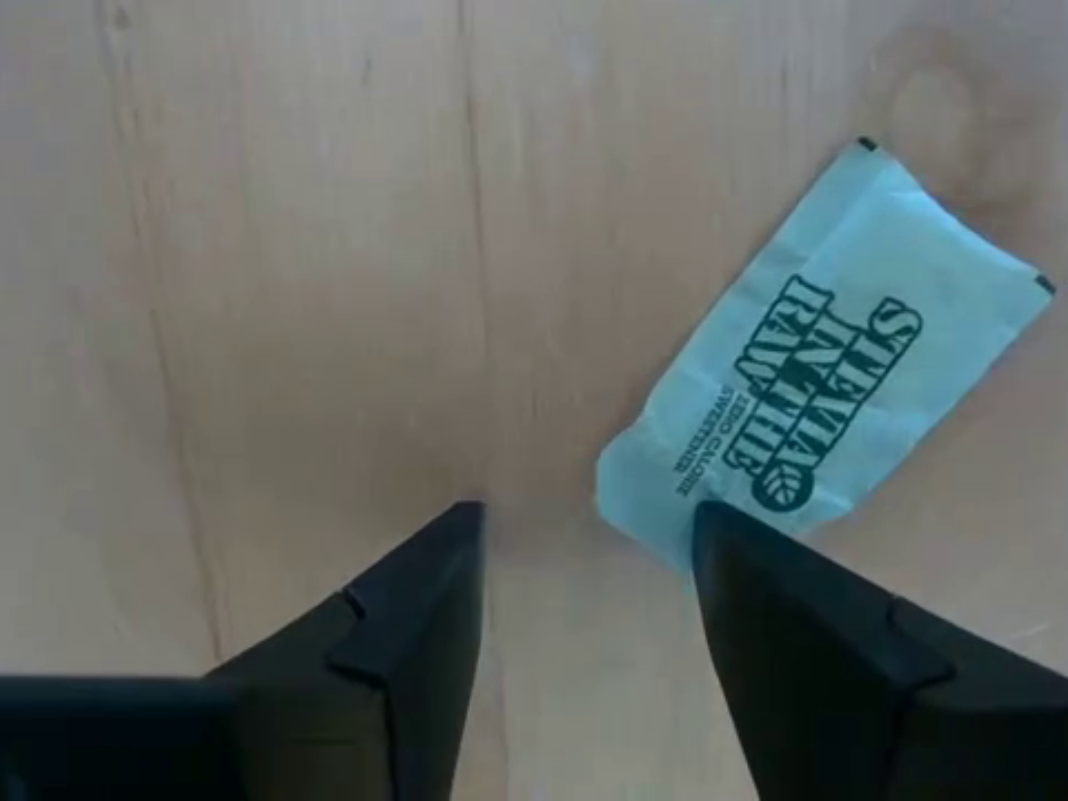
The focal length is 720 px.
Input: Along whichever side is longest, how long is the stevia packet?
Output: 59 mm
